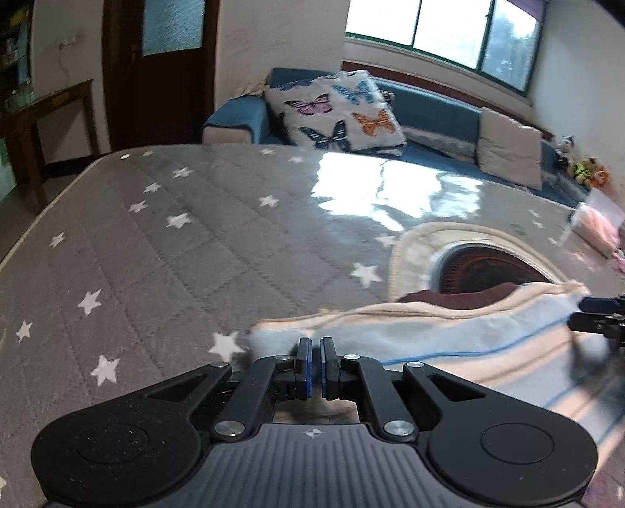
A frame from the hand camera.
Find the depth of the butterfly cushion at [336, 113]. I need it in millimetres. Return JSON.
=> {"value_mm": 1242}
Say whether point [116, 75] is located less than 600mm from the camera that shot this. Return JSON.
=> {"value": false}
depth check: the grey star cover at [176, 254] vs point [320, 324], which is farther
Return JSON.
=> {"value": "grey star cover at [176, 254]"}
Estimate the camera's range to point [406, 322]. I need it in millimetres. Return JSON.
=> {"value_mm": 187}
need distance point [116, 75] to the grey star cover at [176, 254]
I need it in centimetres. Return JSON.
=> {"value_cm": 219.8}
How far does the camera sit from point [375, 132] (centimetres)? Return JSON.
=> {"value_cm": 130.2}
